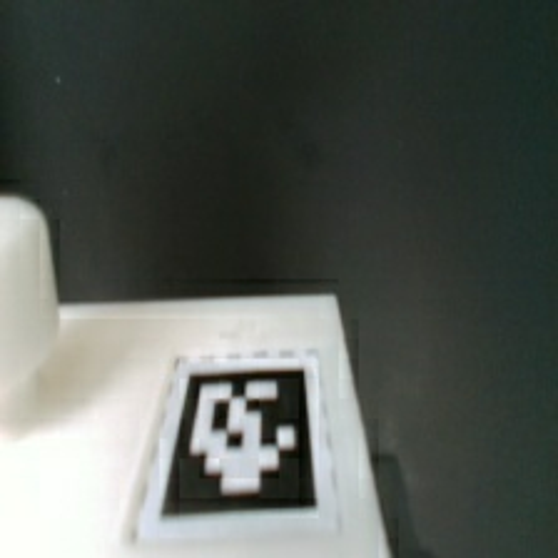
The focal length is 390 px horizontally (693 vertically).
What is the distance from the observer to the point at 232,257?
138 mm

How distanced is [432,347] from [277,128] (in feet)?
0.24

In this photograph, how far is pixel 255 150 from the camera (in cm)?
13.0

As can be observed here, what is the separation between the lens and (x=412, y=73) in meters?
0.12

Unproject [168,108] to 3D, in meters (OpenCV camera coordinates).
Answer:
(-0.037, -0.030, 0.128)

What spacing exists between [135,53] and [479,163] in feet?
0.37

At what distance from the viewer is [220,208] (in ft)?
0.44

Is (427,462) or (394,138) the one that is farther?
(427,462)

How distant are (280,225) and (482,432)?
90 mm

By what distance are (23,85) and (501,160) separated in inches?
6.15

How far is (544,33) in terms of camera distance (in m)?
0.12

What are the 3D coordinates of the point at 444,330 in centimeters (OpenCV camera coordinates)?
(5.9, 1.1, 14.3)

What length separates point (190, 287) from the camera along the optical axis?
0.463 feet

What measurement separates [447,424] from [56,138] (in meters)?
0.15

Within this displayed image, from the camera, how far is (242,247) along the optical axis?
0.14 m

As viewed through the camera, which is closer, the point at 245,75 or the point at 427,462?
the point at 245,75

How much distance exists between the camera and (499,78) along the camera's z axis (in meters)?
0.12

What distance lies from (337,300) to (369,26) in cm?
5.3

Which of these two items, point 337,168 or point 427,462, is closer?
point 337,168

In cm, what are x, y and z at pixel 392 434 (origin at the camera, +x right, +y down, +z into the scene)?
(4.2, 3.5, 15.3)

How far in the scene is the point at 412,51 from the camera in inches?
4.84
